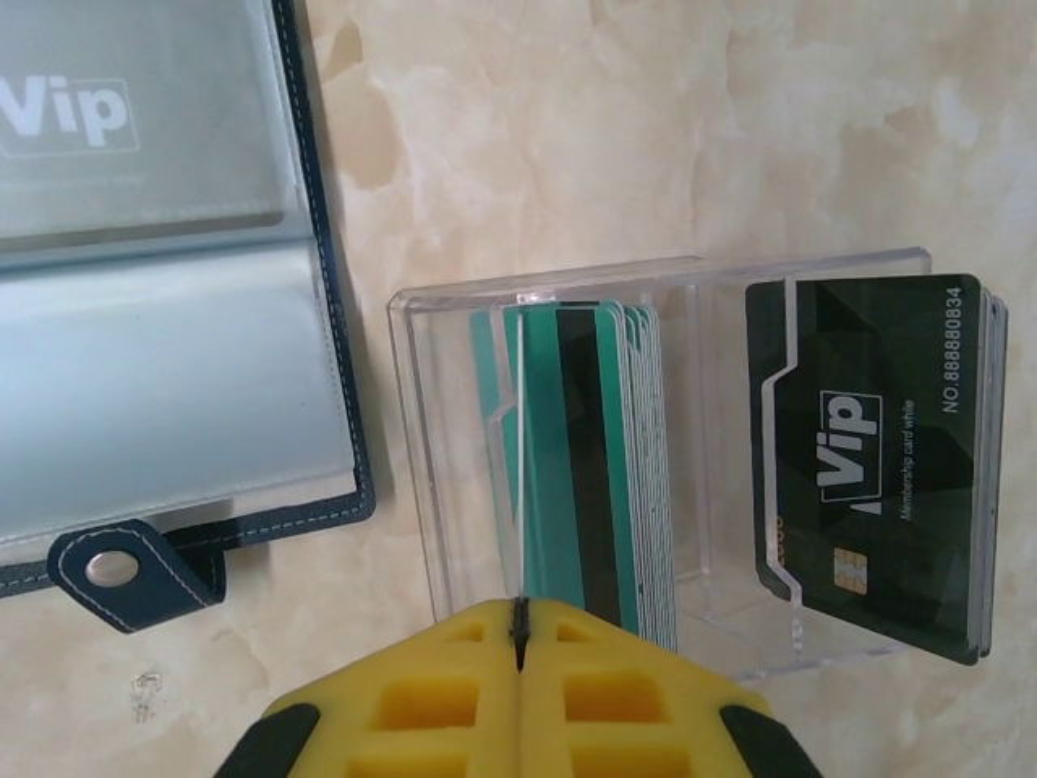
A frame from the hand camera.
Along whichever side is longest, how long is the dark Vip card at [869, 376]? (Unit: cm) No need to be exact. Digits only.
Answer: 9
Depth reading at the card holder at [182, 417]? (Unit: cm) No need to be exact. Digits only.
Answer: 15
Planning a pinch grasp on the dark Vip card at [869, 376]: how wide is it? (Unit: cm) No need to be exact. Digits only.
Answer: 5
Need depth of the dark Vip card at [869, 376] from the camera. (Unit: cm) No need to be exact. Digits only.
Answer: 15
